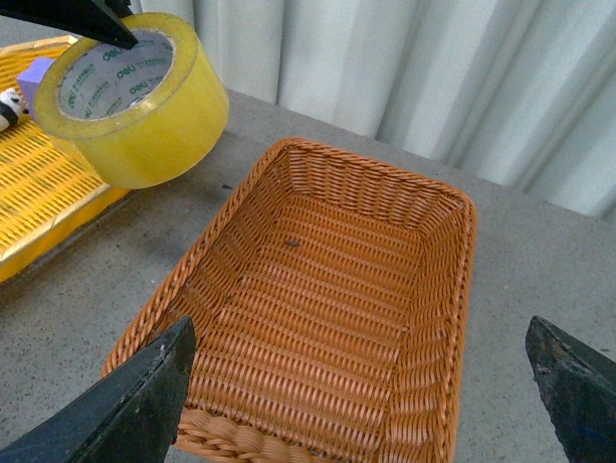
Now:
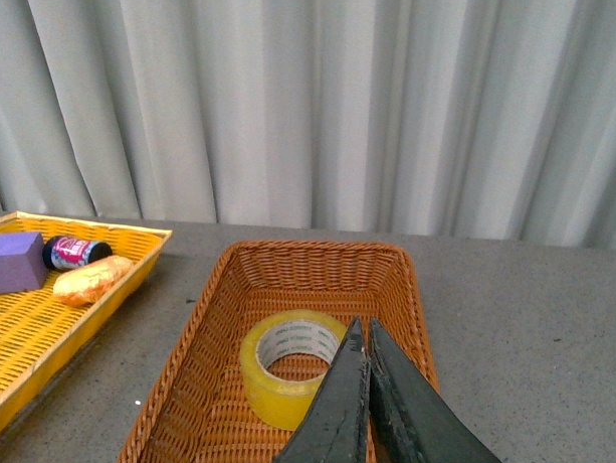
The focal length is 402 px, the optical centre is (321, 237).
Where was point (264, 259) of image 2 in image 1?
[315, 164]
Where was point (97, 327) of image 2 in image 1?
[128, 190]
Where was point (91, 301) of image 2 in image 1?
hidden
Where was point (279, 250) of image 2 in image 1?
[334, 160]
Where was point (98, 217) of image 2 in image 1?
hidden
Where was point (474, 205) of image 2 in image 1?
[569, 167]
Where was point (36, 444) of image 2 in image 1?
[51, 292]
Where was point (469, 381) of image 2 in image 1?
[492, 365]
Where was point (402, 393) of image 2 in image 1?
on the gripper
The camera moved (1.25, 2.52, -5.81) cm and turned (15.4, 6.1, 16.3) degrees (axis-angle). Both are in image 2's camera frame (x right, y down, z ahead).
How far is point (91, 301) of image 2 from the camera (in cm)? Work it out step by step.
Match in image 1: hidden, so can't triangulate
Depth by eye ≈ 49.4 cm
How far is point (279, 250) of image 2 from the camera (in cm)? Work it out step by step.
Match in image 1: (334, 160)
Lens distortion: small
With the camera's turn undone = (334, 160) rotated by (-15.4, -6.1, -16.3) degrees = (285, 273)
Shift in y = 273 − 250 = 23 px
Pixels from centre = 273 − 237 = 36 px
Depth = (focal length × move down − pixels from centre × move ahead) ÷ shift = (402 × 2.52 − 36 × (-5.81)) ÷ 23 = (1013.04 − (-209.16)) ÷ 23 = 1222.2 ÷ 23 = 53.1 cm
